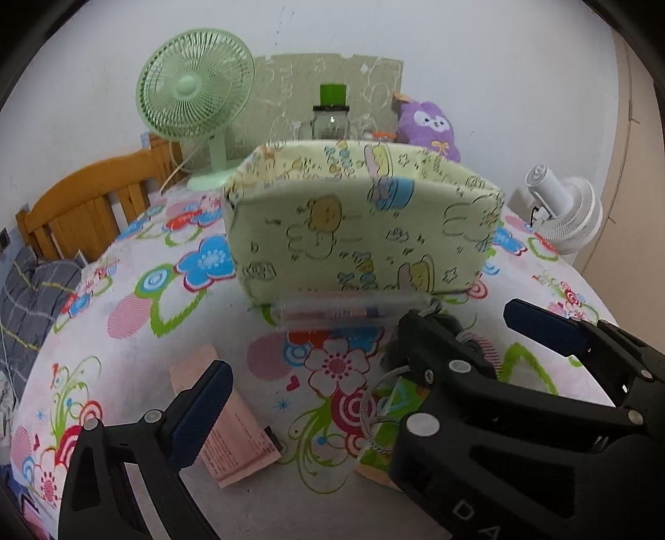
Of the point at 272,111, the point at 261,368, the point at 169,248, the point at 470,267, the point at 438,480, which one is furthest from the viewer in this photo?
the point at 272,111

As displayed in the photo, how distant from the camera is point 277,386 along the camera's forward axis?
147 mm

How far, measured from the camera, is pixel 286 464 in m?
0.111

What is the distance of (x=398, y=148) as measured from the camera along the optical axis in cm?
25.3

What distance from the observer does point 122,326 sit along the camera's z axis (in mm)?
172

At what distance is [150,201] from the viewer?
563 millimetres

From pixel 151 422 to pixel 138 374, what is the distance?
122 mm

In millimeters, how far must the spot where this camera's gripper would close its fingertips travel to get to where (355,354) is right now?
39

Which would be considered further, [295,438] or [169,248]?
[169,248]

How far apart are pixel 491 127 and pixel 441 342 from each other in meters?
0.787

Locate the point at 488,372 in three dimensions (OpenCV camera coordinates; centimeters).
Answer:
(4.4, 2.4, 6.1)

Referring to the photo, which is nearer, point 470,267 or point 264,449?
point 264,449

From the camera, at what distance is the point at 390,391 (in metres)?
0.145

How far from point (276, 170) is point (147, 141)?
0.530 meters

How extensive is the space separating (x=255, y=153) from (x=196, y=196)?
270 millimetres

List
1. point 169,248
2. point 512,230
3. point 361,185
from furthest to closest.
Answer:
point 512,230 > point 169,248 > point 361,185

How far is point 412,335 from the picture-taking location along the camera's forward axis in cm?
9.7

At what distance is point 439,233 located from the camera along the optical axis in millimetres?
164

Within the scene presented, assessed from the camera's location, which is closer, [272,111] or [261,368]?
[261,368]

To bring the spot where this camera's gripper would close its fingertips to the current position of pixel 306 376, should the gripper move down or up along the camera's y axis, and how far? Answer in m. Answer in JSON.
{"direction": "down", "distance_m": 0.019}

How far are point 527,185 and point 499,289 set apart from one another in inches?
23.73

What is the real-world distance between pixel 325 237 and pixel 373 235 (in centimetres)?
3.1

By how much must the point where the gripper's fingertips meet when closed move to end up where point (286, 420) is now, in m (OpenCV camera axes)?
(-0.027, 0.039, 0.000)

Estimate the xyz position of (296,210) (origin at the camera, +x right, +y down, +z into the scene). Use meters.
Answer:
(-0.022, -0.045, 0.139)

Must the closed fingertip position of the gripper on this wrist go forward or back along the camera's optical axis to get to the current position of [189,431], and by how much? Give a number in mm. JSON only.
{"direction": "back", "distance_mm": 66}

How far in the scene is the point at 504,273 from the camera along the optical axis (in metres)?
0.238

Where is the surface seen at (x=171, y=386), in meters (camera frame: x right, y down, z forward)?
(-0.111, 0.065, 0.139)
